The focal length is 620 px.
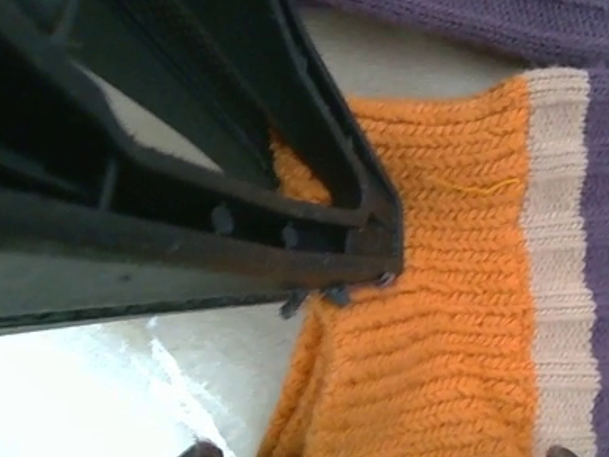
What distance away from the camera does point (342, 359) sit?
0.098 meters

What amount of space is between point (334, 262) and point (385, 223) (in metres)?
0.022

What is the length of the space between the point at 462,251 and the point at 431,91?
1.38 inches

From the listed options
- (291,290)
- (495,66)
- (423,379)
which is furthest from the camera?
(495,66)

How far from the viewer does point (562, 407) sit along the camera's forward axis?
4.23 inches

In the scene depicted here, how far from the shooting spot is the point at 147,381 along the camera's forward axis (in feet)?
0.390

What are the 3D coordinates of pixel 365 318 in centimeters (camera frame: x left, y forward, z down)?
(-1.0, 10.0, 1.5)

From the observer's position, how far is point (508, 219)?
109 millimetres

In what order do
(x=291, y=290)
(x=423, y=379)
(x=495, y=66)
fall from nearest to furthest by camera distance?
(x=291, y=290) < (x=423, y=379) < (x=495, y=66)

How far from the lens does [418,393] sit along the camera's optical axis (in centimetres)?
10.1

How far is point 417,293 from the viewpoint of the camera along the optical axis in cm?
10.4

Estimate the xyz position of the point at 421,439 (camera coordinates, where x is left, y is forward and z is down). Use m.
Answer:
(-0.020, 0.100, 0.035)

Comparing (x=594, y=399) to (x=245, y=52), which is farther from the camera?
(x=594, y=399)

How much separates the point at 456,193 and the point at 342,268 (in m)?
0.041

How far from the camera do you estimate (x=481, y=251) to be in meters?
0.107

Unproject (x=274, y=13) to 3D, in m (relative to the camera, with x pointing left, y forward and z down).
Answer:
(0.003, 0.074, -0.025)

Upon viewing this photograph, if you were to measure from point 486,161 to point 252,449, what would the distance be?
0.222 feet

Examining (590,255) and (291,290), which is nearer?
(291,290)

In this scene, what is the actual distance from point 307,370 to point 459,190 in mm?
41

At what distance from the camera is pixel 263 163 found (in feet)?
0.300

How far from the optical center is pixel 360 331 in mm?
100

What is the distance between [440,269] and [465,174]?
0.057 feet
